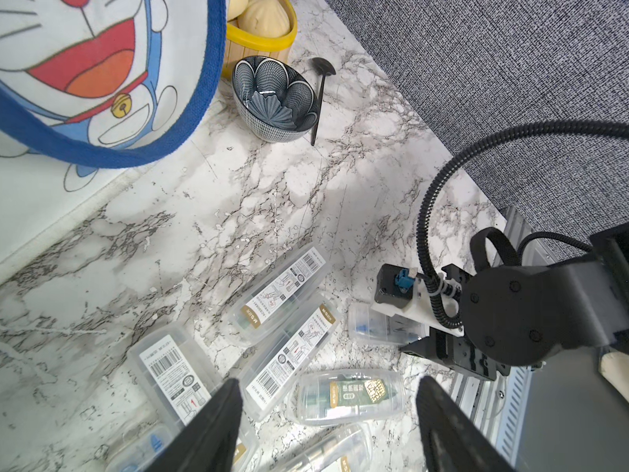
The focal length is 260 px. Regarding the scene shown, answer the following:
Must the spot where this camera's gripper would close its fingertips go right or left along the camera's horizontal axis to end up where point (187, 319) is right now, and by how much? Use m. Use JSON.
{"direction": "left", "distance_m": 0.120}

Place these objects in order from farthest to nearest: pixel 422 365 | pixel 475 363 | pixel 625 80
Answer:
1. pixel 625 80
2. pixel 422 365
3. pixel 475 363

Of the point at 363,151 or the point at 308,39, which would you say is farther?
the point at 308,39

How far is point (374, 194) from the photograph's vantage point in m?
0.430

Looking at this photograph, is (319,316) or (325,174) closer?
(319,316)

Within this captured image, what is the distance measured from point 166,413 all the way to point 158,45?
0.262 metres

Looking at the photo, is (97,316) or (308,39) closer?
(97,316)

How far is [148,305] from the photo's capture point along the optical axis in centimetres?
23.7

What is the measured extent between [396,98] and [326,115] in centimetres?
23.1

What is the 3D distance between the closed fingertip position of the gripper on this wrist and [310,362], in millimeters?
202

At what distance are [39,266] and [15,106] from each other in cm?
14.7

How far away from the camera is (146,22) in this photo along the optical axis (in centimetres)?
19.2

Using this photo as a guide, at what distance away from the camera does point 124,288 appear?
23.4 centimetres

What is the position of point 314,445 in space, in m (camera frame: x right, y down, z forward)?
(0.000, 0.183, 0.243)

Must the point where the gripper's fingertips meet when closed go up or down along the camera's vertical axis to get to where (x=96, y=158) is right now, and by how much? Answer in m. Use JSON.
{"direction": "up", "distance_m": 0.098}

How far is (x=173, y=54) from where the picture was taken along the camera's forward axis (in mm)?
230

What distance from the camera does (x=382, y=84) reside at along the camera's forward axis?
1.901 ft

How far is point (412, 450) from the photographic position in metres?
0.293

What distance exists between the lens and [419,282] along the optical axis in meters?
0.243

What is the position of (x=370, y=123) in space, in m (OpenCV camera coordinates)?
(0.110, -0.201, 0.504)

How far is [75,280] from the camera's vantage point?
221mm

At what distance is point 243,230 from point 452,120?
1.933 feet

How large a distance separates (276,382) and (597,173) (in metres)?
0.707

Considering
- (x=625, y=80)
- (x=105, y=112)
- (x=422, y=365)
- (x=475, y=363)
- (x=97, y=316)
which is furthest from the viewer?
(x=625, y=80)

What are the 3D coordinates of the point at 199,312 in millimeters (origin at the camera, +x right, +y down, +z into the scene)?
(-107, 68, 252)

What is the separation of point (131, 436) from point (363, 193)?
0.367m

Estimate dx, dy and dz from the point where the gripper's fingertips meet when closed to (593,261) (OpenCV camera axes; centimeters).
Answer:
(15.3, -3.9, 4.8)
